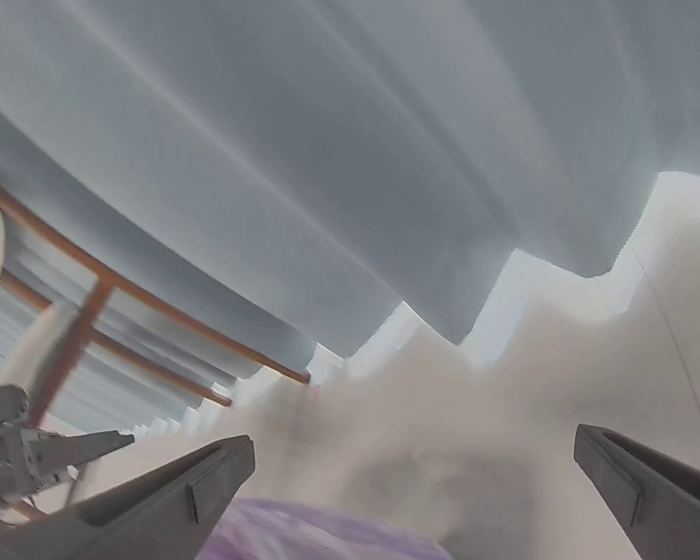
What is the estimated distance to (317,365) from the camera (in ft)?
2.184

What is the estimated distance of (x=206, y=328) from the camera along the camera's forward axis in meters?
0.573

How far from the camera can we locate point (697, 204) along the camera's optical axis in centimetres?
26.4

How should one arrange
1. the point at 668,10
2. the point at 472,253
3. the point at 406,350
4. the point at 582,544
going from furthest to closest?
1. the point at 406,350
2. the point at 472,253
3. the point at 582,544
4. the point at 668,10

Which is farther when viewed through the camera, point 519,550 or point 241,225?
point 241,225

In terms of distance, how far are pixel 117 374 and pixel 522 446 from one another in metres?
0.955

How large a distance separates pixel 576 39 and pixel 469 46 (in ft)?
0.357

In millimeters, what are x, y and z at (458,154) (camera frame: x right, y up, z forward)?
(102, 122, 315)

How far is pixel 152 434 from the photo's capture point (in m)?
1.284

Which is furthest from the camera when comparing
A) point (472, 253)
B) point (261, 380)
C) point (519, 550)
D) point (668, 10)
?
point (261, 380)

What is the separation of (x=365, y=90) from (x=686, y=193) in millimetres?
376

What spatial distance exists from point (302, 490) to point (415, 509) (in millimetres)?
230

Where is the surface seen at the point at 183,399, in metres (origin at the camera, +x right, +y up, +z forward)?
(-0.451, -0.313, 0.896)

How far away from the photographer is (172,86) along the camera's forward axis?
225 mm

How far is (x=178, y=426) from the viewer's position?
109.6 centimetres

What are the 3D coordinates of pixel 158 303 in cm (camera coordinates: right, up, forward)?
(-30.2, -3.8, 53.3)

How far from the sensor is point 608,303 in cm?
30.7

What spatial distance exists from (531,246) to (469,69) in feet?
0.777

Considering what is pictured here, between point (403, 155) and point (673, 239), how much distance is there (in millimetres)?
307

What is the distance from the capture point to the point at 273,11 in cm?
24.3

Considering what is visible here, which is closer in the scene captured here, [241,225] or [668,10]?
[668,10]

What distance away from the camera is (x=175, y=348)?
29.56 inches
